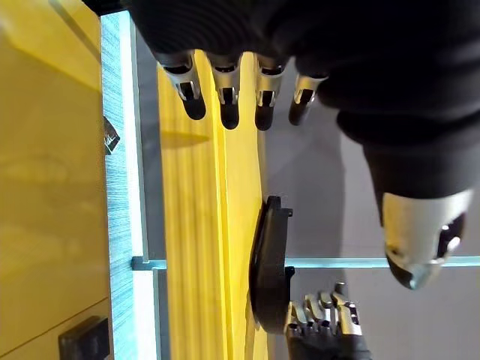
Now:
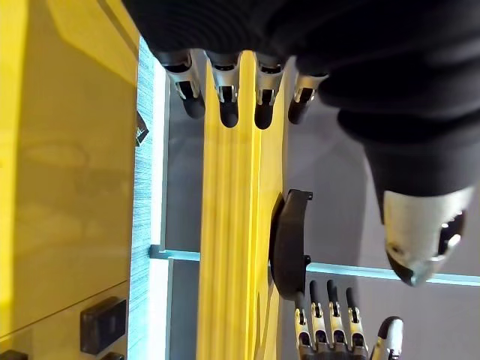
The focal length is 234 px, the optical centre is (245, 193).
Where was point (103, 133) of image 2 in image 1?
[68, 144]
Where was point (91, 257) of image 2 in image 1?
[64, 277]
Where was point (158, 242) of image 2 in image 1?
[141, 253]
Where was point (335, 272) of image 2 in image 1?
[320, 266]
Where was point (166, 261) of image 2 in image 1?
[150, 272]
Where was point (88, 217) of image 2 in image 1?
[57, 234]
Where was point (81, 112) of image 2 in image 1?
[40, 122]
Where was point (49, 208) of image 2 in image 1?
[11, 229]
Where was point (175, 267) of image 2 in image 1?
[159, 278]
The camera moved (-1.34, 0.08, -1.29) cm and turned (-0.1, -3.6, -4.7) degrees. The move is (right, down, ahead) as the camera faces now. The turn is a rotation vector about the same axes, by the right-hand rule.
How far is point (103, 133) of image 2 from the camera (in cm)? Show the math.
In image 1: (68, 144)
Lens distortion: small
Without the rotation = (68, 144) rotated by (0.1, 3.6, 4.7) degrees = (94, 133)
Shift in x = 94 - 103 = -9 px, too small to triangulate
Depth by eye ~ 57.1 cm
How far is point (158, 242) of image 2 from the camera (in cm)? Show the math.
In image 1: (141, 253)
Lens distortion: small
Without the rotation = (141, 253) rotated by (0.1, 3.6, 4.7) degrees = (154, 243)
Shift in x = 154 - 158 = -4 px, too small to triangulate
Depth by eye ~ 89.9 cm
